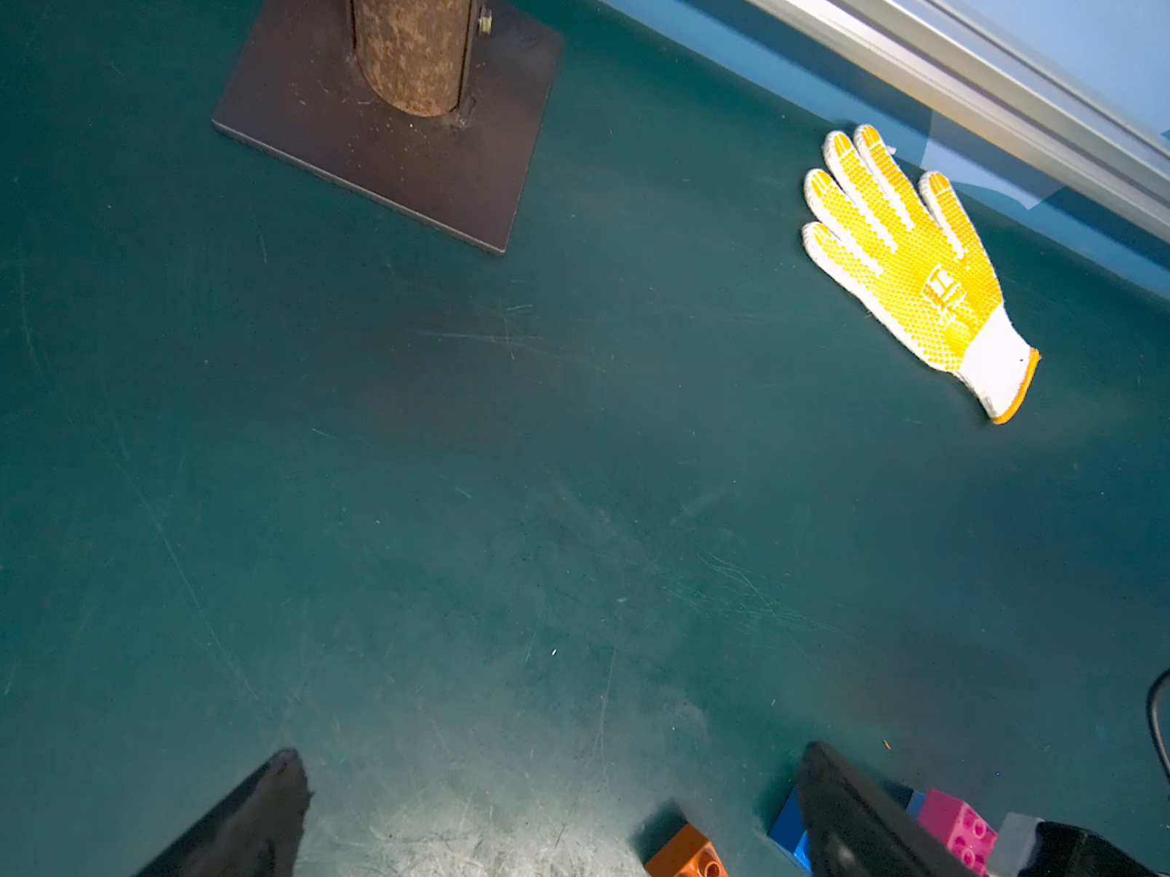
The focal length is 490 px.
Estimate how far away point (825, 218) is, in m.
0.34
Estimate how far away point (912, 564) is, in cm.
32.5
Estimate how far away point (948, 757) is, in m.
0.31
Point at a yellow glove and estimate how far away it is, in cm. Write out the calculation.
Pixel: (904, 257)
Endpoints: (832, 175), (1036, 364)
Apparent span = sqrt((1036 - 832)^2 + (364 - 175)^2) = 278 px
Actual span: about 20.3 cm
Distance from the camera = focal length * actual span / apparent span = 490 * 20.3 / 278 = 35.8 cm
